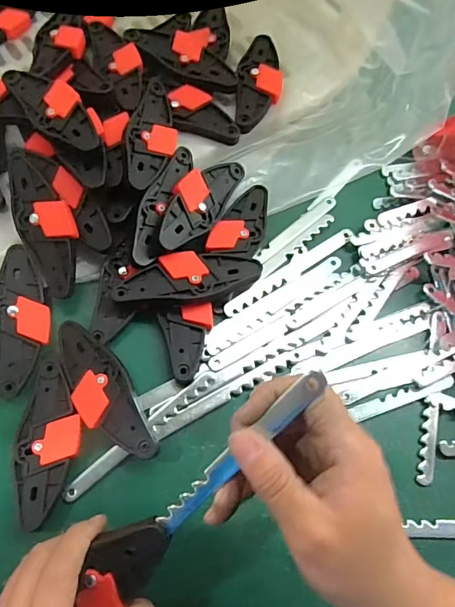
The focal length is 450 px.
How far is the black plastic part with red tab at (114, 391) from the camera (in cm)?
35.4
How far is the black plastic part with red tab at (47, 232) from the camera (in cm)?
38.5
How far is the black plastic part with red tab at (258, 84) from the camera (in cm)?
46.2
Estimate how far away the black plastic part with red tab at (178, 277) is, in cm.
38.5
